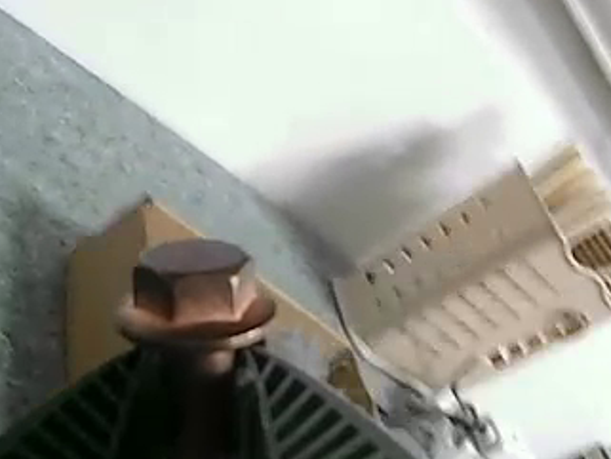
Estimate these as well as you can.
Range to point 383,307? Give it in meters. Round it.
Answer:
0.61m
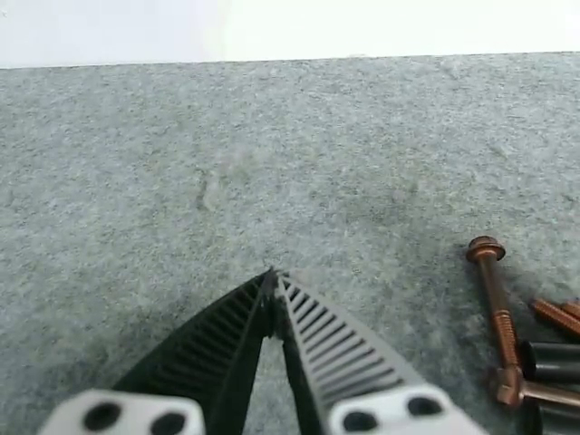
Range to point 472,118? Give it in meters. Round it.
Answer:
0.33m
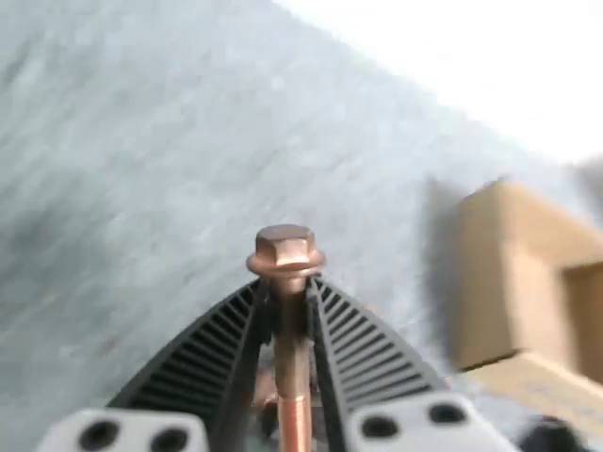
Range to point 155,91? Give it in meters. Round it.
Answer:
0.27m
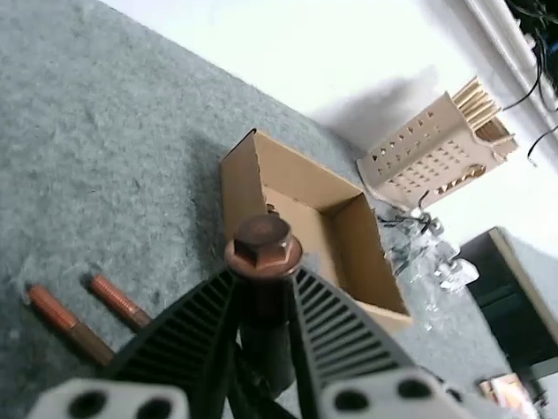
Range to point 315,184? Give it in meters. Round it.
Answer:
0.40m
